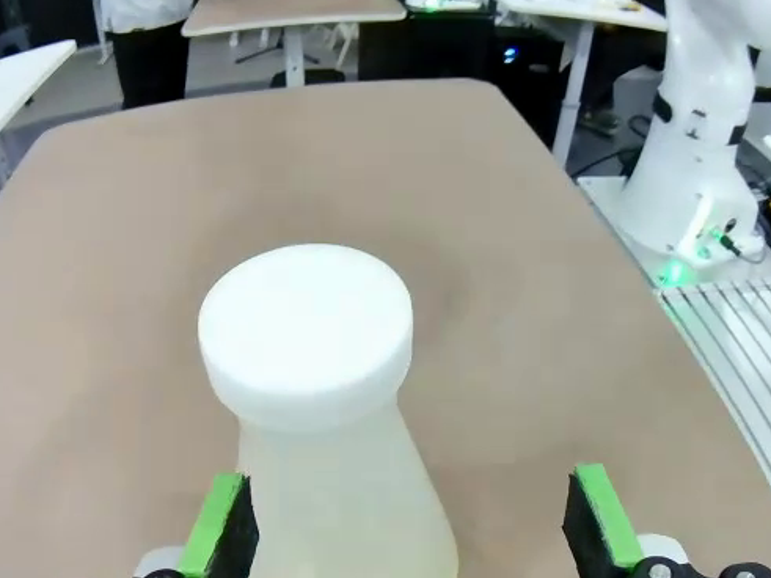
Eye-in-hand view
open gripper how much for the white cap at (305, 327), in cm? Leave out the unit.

4.7

